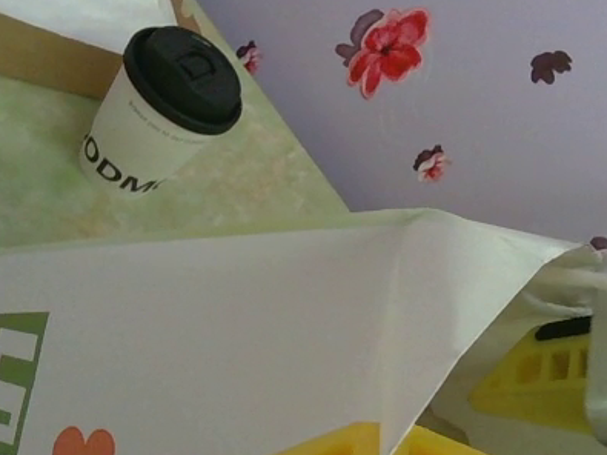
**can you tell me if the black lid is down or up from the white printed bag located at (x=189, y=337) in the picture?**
up

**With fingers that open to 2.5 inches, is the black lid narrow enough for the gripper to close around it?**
no

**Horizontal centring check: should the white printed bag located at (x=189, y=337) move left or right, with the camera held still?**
right

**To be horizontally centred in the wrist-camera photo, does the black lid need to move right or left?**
right

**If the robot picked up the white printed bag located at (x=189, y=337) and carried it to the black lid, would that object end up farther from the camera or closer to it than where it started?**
farther

